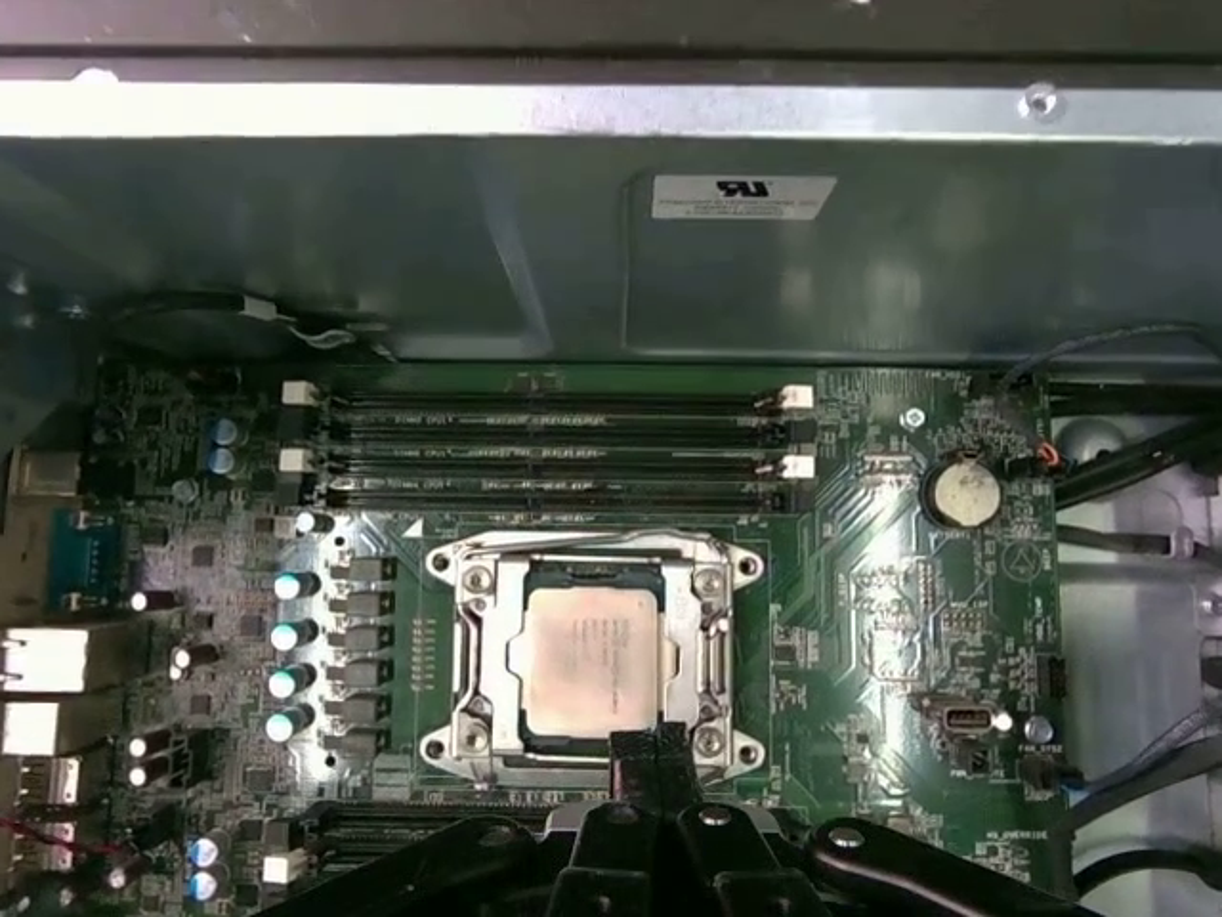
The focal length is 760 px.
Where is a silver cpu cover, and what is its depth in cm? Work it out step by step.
Location: (592, 635)
Edges: (455, 659), (732, 659)
Apparent size = 732 − 455 = 277 px
Real size ≈ 8.2 cm
Depth = focal length × real size / apparent size = 760 × 8.2 / 277 = 22.5 cm
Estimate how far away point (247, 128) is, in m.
0.091
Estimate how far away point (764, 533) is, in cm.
23.4
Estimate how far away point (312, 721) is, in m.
0.228
